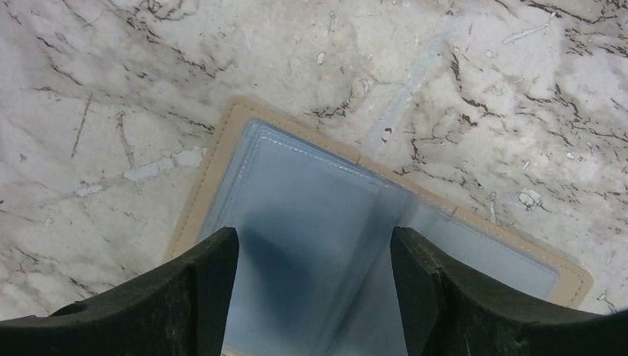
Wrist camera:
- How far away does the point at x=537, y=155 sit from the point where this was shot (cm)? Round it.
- 14 cm
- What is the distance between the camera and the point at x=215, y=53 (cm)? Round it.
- 17 cm
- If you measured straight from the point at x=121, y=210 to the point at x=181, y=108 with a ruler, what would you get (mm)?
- 57 mm
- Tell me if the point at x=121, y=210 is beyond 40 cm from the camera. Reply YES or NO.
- NO
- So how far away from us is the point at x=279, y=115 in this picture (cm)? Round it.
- 16 cm
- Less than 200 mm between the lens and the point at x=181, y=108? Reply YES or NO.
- YES
